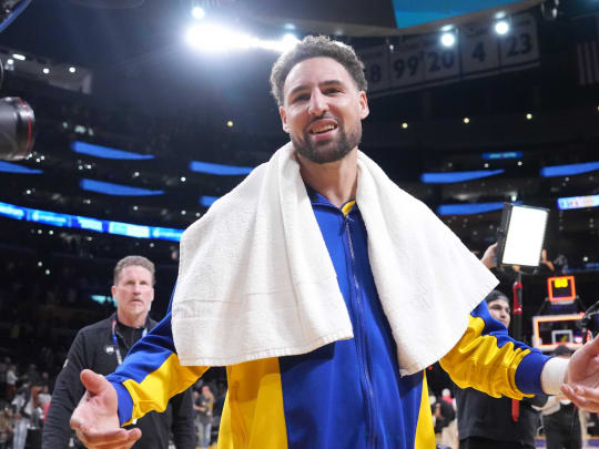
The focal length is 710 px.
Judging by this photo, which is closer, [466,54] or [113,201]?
[466,54]

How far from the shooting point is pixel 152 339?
2.09 meters

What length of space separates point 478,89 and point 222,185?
41.3 ft

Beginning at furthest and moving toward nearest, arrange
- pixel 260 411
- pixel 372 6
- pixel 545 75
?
pixel 545 75, pixel 372 6, pixel 260 411

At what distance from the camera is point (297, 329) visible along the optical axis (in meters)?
1.97

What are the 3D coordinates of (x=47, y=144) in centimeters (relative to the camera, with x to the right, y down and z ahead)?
(-969, -307, 2791)

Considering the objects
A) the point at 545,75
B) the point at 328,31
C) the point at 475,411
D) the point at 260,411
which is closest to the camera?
the point at 260,411

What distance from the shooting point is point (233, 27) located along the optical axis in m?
9.85

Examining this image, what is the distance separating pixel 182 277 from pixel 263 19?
331 inches

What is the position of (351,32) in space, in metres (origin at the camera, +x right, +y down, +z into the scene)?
(0.82, -3.05, 11.26)

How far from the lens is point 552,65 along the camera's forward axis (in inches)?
1195

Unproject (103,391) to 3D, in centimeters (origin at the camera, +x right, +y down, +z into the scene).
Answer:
(-48, 41, 177)

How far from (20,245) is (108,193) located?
13.7 feet

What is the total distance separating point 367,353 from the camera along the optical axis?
202 cm

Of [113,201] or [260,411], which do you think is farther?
[113,201]

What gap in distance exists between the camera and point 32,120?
1.91 m

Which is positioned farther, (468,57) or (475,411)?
(468,57)

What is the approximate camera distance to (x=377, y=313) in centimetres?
212

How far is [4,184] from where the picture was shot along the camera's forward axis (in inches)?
1129

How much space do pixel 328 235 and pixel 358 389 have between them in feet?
1.64

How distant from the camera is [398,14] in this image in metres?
10.0

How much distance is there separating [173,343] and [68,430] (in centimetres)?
251

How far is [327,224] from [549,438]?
216 inches
